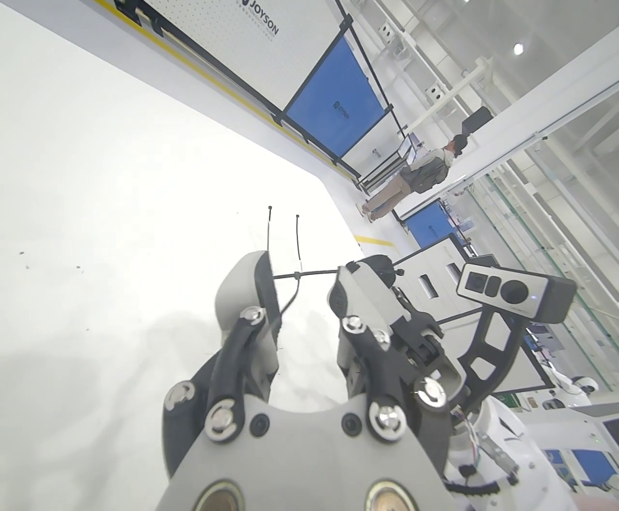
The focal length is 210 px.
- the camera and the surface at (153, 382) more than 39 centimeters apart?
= No.
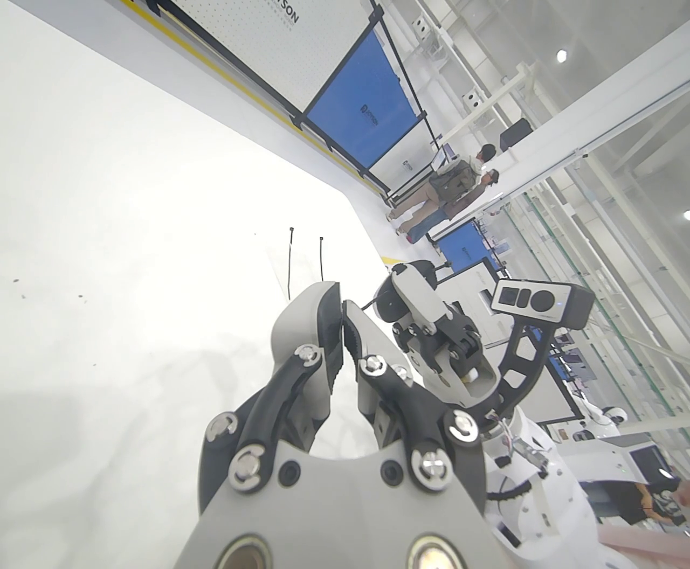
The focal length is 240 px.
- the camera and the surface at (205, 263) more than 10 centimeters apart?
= Yes.
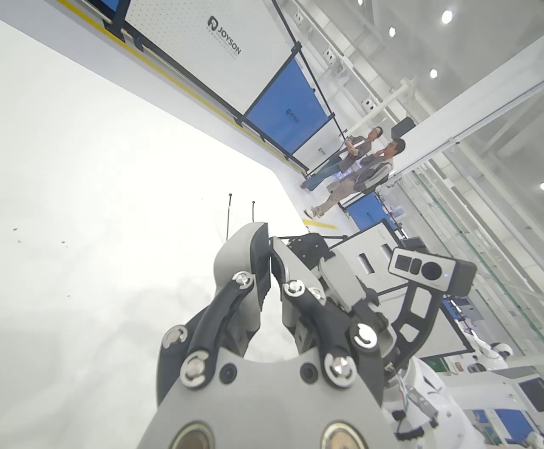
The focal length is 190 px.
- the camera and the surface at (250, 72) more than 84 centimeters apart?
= Yes.
